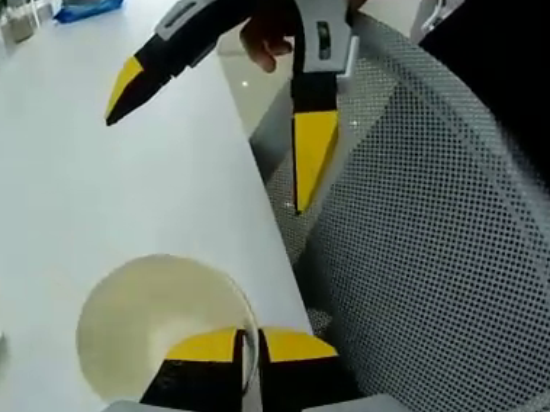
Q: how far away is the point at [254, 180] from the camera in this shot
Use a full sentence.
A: The point at [254, 180] sits 299mm from the camera.
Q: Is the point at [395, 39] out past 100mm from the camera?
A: yes
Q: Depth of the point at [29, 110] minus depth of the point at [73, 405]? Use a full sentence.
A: The difference in camera distance, the point at [29, 110] minus the point at [73, 405], is 159mm.
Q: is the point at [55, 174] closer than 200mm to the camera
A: no
